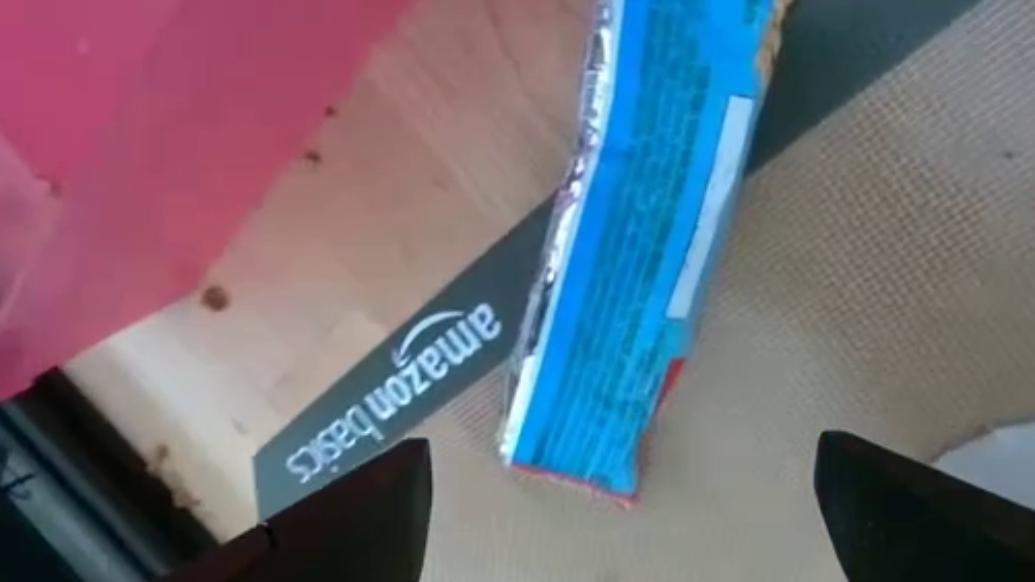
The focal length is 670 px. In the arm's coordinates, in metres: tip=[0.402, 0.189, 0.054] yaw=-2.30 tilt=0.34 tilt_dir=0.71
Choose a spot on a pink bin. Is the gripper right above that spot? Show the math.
Pink bin: at (54, 36)
Spot straight below the gripper: (667, 375)
Offset right in the image: about -0.176 m
Offset up in the image: about 0.077 m
Image right, in the arm's axes = (cos(yaw), sin(yaw)) = (cos(-2.30), sin(-2.30)) = (-0.666, -0.746)
Image up, in the arm's axes = (-sin(yaw), cos(yaw)) = (0.746, -0.666)
Move = offset right * image right + offset up * image up = -0.176 * (-0.666, -0.746) + 0.077 * (0.746, -0.666) = (0.175, 0.080) m
New position = tip + move = (0.402, 0.189) + (0.175, 0.080) = (0.577, 0.269) m
Distance to move = sqrt(0.175^2 + 0.080^2) = 0.192 m
Lined up (within 0.02 m)? 0.192 >= 0.02, so no
